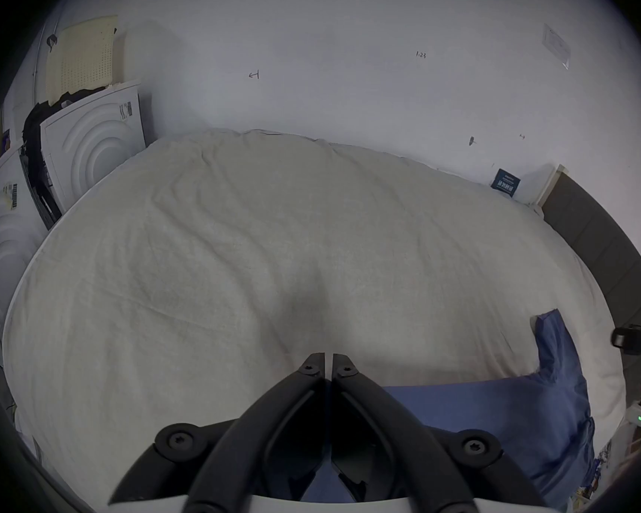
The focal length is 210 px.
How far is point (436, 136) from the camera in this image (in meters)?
0.73

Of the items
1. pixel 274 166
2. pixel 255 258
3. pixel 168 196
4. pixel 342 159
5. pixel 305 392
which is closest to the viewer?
pixel 305 392

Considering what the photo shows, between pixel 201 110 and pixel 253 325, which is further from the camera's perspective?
pixel 201 110

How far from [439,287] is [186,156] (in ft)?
2.44

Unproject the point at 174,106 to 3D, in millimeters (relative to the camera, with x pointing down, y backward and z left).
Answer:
(-761, -732, 752)

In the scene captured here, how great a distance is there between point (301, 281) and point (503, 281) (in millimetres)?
409

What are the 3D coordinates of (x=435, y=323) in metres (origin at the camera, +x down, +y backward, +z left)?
(0.093, -0.255, -0.158)

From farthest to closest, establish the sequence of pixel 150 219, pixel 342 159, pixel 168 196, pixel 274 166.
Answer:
pixel 342 159 → pixel 274 166 → pixel 168 196 → pixel 150 219

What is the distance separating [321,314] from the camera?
24.7 centimetres

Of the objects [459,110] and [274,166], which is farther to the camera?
[459,110]

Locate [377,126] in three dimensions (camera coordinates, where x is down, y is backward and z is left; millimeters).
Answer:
(-544, -758, -227)

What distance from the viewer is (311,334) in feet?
0.75

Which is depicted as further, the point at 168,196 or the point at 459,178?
the point at 459,178

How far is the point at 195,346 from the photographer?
198 millimetres

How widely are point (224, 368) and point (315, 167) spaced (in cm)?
50.5

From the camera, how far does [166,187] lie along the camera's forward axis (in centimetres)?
40.4

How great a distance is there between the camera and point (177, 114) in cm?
76.6

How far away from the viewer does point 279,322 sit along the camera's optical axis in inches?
9.21

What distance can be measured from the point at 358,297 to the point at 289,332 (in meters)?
0.10

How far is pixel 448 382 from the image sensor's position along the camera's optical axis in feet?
0.65

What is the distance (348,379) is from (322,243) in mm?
265

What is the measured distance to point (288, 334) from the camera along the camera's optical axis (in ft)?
0.74

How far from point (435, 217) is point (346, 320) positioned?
36.2cm
